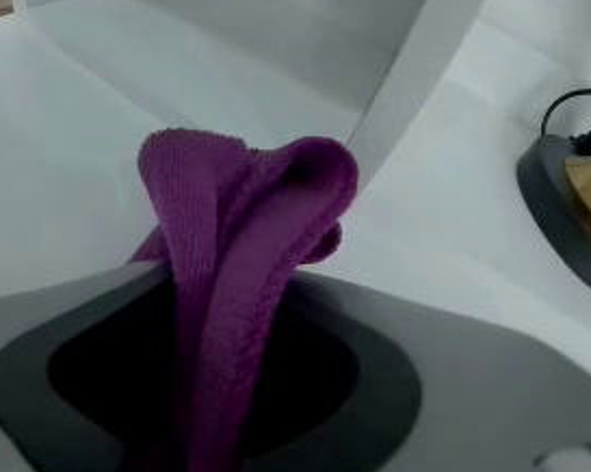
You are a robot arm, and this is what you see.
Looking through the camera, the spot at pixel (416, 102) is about 10 centimetres away.
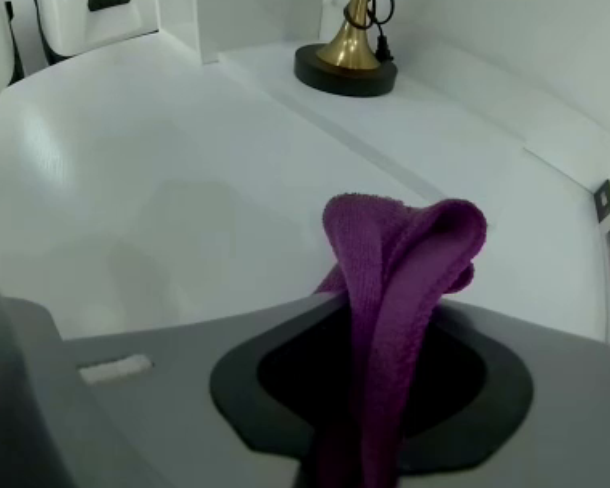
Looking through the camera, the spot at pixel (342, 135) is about 20 centimetres away.
